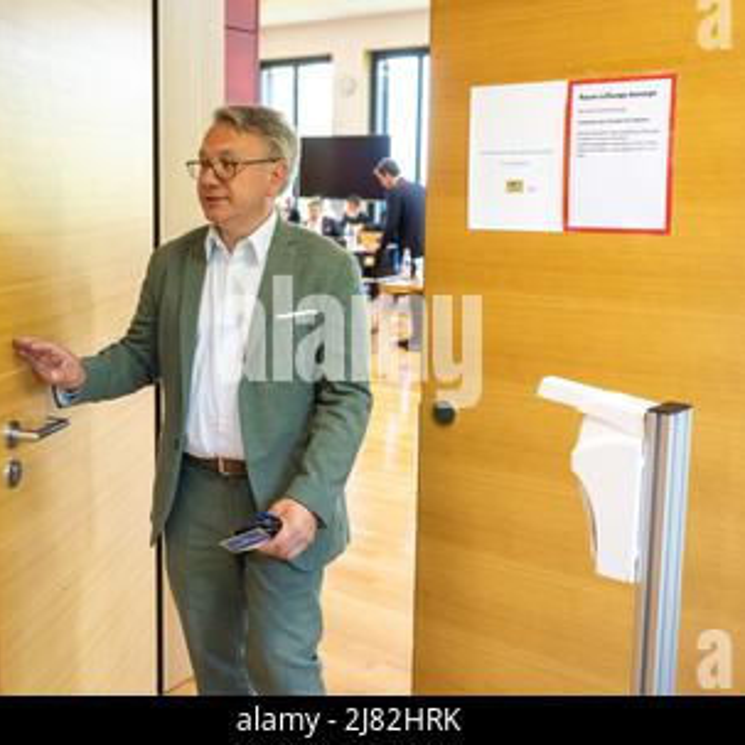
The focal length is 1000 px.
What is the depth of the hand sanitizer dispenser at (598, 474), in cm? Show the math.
Opposite edges: (615, 391), (599, 576)
Real span ≈ 19.0 cm
Apparent span = √((615 − 599)² + (576 − 391)²) = 186 px
Distance = focal length × real span ÷ apparent span = 1000 × 19.0 ÷ 186 = 102.2 cm
